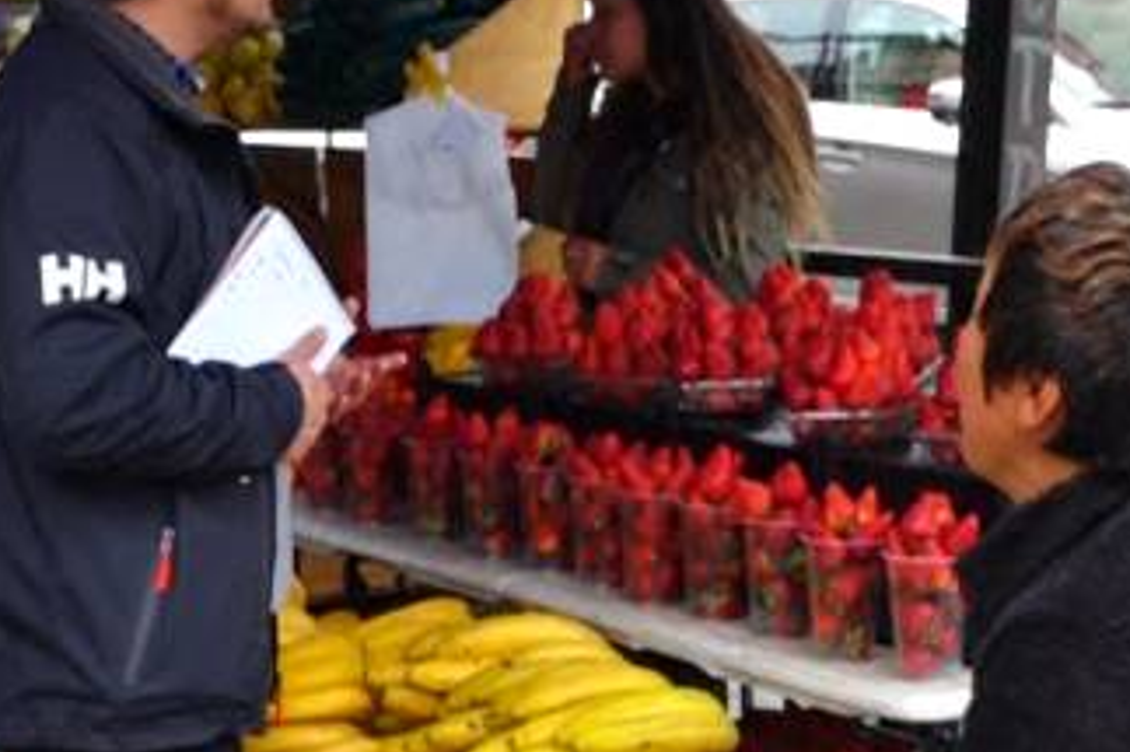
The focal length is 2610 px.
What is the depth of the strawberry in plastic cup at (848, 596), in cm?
376.4
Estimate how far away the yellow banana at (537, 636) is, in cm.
415.2
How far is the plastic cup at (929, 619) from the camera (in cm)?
366.6
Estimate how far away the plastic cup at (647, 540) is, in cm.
410.9
